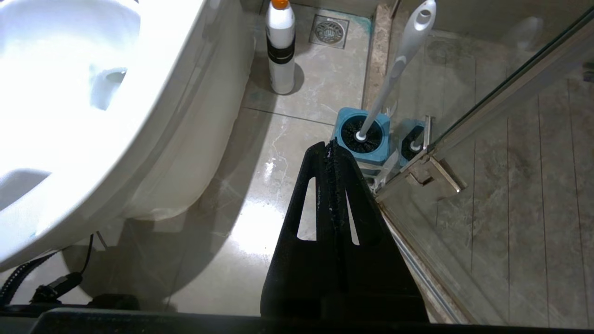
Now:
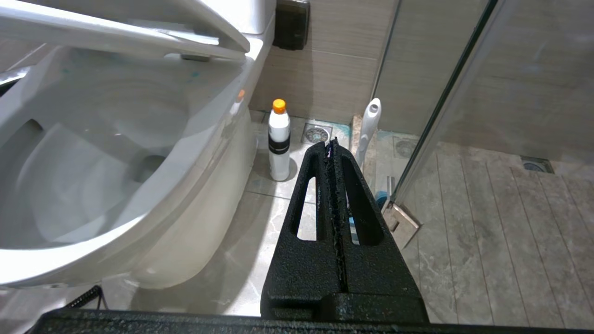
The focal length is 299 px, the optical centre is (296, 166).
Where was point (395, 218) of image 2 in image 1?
[428, 171]
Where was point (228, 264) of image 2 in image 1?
[226, 194]
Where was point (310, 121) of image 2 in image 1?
[321, 12]
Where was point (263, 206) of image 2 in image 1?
[264, 126]
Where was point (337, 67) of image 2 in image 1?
out of view
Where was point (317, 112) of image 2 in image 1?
[330, 0]
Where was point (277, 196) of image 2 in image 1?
[280, 114]
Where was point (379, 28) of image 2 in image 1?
out of view
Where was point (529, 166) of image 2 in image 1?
[588, 76]
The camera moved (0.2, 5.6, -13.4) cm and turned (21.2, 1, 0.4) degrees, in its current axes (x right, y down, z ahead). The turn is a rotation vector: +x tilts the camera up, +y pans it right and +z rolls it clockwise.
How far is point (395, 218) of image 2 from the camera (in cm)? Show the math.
In image 1: (428, 171)
Lens distortion: small
Without the rotation = (428, 171) rotated by (-21.2, -1, -0.4) degrees = (432, 286)
Parallax in y = 286 − 218 = 68 px
Pixels from centre = 286 − 166 = 120 px
Depth = (focal length × move down − pixels from centre × move ahead) / parallax = (299 × 5.6 − 120 × (-13.4)) / 68 = (1674.4 − (-1608)) / 68 = 3282.4 / 68 = 48.3 cm
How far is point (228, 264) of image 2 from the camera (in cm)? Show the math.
In image 1: (226, 194)
Lens distortion: small
Without the rotation = (226, 194) rotated by (-21.2, -1, -0.4) degrees = (213, 316)
Parallax in y = 316 − 264 = 52 px
Pixels from centre = 316 − 166 = 150 px
Depth = (focal length × move down − pixels from centre × move ahead) / parallax = (299 × 5.6 − 150 × (-13.4)) / 52 = (1674.4 − (-2010)) / 52 = 3684.4 / 52 = 70.9 cm
